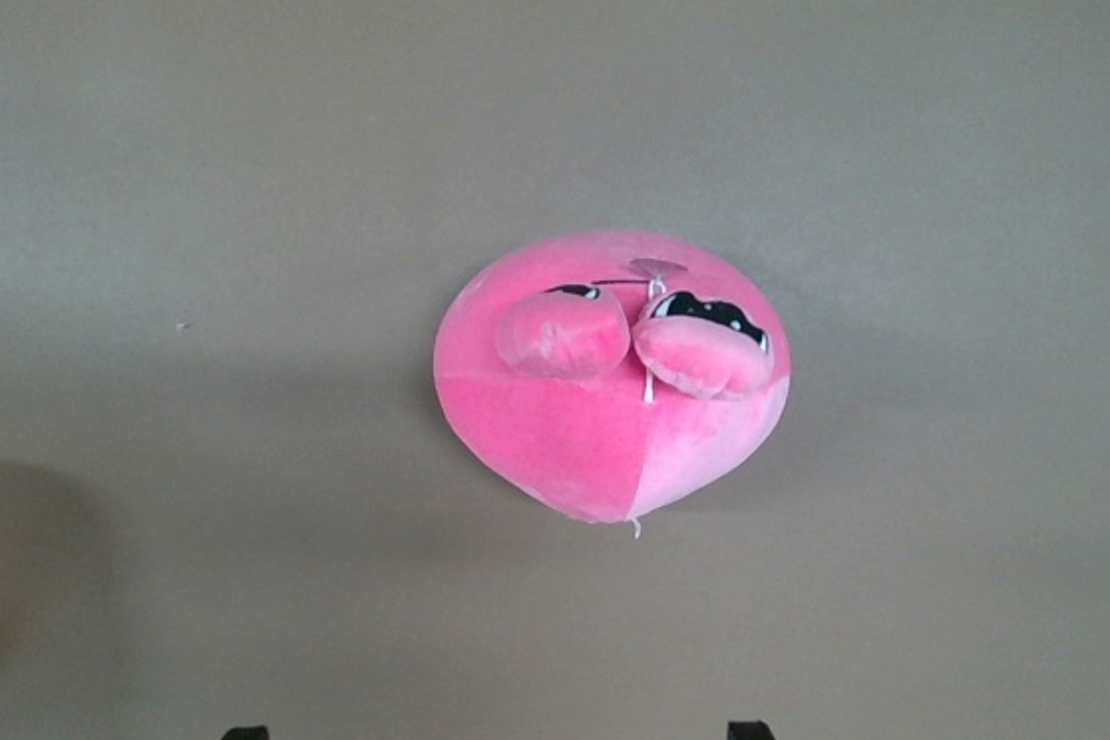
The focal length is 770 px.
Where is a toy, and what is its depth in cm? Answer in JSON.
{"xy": [611, 367], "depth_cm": 30.8}
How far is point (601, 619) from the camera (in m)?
0.51
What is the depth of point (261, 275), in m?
0.48
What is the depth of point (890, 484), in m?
0.49
